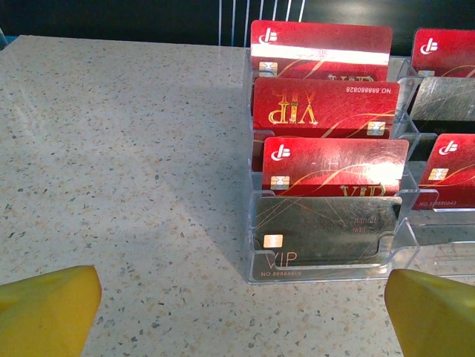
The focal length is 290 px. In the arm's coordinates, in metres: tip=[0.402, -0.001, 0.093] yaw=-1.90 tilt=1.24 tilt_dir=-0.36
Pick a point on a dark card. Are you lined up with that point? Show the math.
Dark card: at (309, 230)
Where the gripper would land if lowered straight down: (228, 350)
Gap right in the picture ≈ 0.042 m
Gap up in the picture ≈ 0.056 m
Picture right, in the arm's axes = (cos(yaw), sin(yaw)) = (cos(-1.90), sin(-1.90)) = (-0.323, -0.946)
Picture up, in the arm's axes = (-sin(yaw), cos(yaw)) = (0.946, -0.323)
Move = gap right × picture right + gap up × picture up = 0.042 × (-0.323, -0.946) + 0.056 × (0.946, -0.323) = (0.039, -0.058) m
Goal = tip + move = (0.402, -0.001) + (0.039, -0.058) = (0.441, -0.059) m
Distance to move = √(0.039² + (-0.058)²) = 0.070 m
Lined up (within 0.02 m)? 0.070 ≥ 0.02, so no
